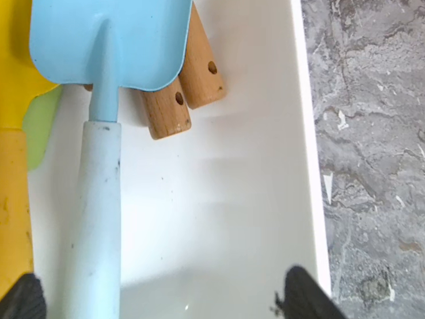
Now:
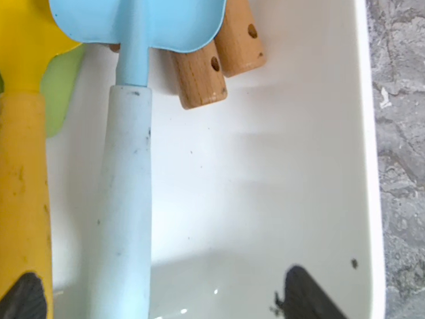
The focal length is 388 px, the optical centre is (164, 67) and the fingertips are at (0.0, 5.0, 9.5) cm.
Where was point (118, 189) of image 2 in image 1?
[90, 215]
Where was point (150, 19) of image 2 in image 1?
[119, 61]
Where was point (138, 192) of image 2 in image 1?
[108, 217]
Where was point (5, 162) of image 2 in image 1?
out of view
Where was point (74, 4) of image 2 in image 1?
[52, 51]
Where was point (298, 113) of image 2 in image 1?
[255, 138]
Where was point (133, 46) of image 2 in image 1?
[104, 86]
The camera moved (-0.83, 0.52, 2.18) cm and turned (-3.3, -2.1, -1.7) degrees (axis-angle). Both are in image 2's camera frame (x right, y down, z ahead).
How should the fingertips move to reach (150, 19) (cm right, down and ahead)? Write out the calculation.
In image 1: (119, 61)
Lens distortion: small, but non-square pixels can throw off triangulation
Depth by eye ≈ 15.0 cm
Right of the camera ≈ -0.6 cm
Down from the camera ≈ -1.7 cm
Offset = (right, down, depth) - fingertips = (-0.6, -1.7, 15.0) - (0.0, 5.0, 9.5) = (-0.6, -6.7, 5.5) cm
Between the fingers? no
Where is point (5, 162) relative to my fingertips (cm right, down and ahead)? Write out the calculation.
In image 1: out of view, so can't triangulate
Depth by eye ≈ 13.1 cm
Right of the camera ≈ -5.4 cm
Down from the camera ≈ 3.0 cm
Offset = (right, down, depth) - fingertips = (-5.4, 3.0, 13.1) - (0.0, 5.0, 9.5) = (-5.4, -2.0, 3.6) cm
Between the fingers? no
